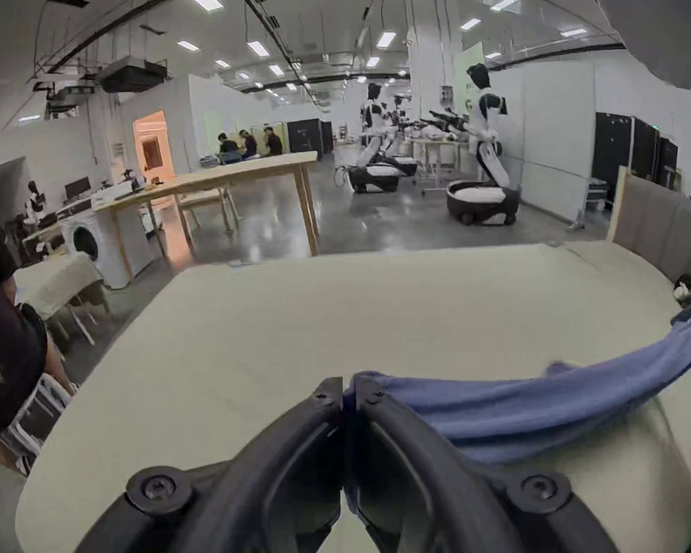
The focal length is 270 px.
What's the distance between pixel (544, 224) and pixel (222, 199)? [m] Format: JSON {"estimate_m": 3.39}
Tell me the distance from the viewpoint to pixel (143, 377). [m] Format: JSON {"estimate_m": 0.48}
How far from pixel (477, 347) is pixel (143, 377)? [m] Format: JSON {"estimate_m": 0.76}
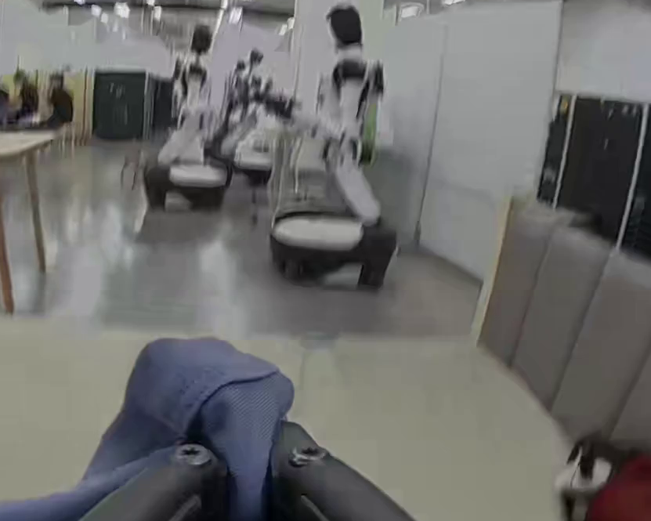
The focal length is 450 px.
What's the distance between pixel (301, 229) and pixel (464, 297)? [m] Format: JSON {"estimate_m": 1.06}
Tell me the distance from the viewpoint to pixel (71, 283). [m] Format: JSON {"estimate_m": 2.11}
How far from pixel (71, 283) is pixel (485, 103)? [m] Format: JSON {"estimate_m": 2.71}
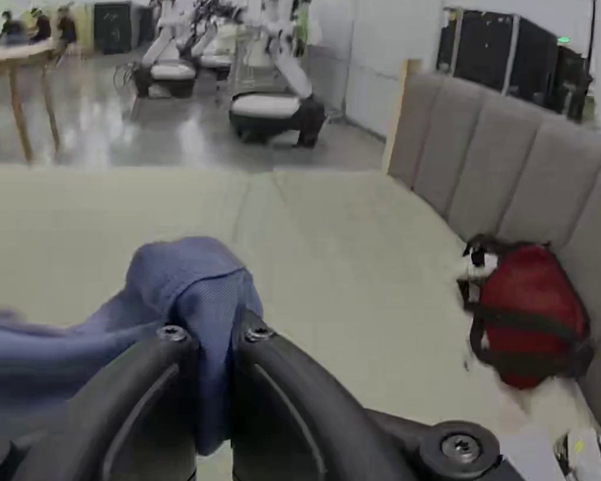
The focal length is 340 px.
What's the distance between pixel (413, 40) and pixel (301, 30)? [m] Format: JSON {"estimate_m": 0.89}
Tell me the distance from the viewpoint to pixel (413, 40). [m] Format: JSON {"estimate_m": 2.20}
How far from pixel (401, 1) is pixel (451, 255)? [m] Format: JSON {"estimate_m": 2.39}
